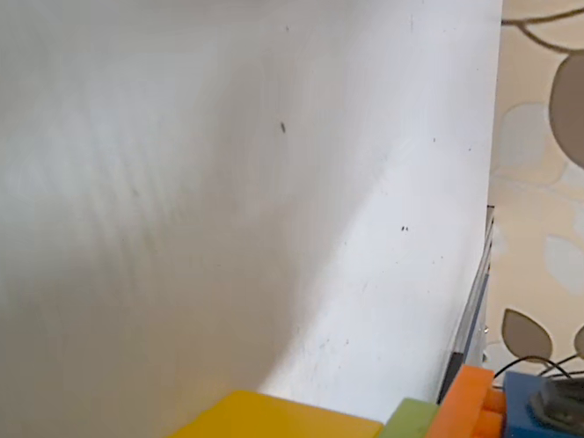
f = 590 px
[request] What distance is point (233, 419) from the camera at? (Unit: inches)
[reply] 5.0
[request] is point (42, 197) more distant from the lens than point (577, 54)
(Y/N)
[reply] N
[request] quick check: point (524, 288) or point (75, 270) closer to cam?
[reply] point (75, 270)
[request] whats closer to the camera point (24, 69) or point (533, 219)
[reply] point (24, 69)
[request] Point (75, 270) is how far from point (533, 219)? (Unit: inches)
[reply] 24.3
